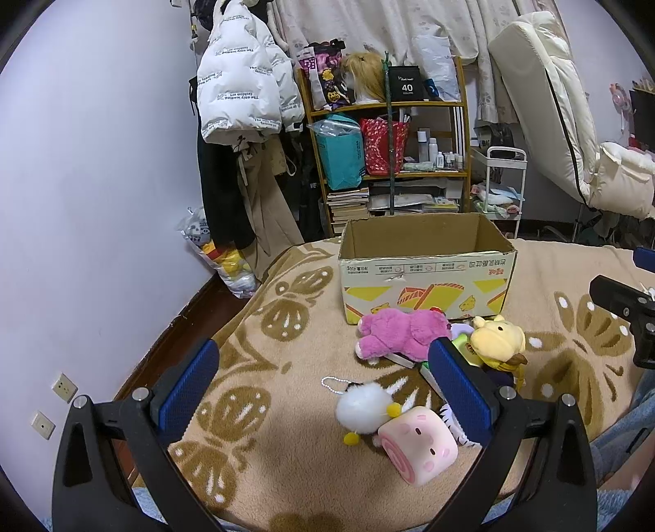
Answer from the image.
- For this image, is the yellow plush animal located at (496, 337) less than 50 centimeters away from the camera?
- Yep.
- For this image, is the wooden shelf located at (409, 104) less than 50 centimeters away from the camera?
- Nope.
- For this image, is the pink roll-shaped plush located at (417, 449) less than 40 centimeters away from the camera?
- Yep.
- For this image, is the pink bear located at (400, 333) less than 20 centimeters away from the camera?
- Nope.
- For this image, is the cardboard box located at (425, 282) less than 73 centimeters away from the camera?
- Yep.
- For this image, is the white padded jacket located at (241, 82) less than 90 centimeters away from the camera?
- Yep.
